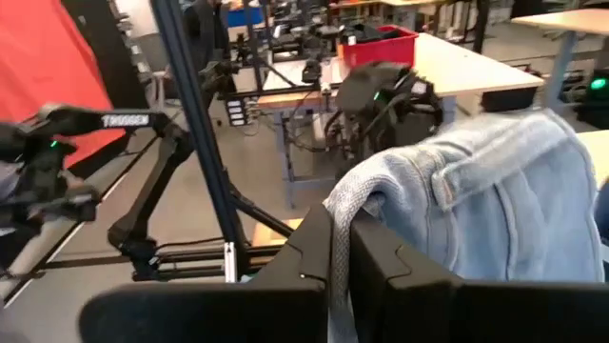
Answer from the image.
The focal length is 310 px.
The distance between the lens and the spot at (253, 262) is 78 cm.
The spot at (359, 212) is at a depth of 9 cm.
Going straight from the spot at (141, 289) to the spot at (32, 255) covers 286 cm.
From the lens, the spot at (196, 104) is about 55 cm away.
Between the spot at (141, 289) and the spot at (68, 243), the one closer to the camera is the spot at (141, 289).
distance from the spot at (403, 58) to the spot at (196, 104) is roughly 181 cm
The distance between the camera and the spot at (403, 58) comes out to 201 cm.
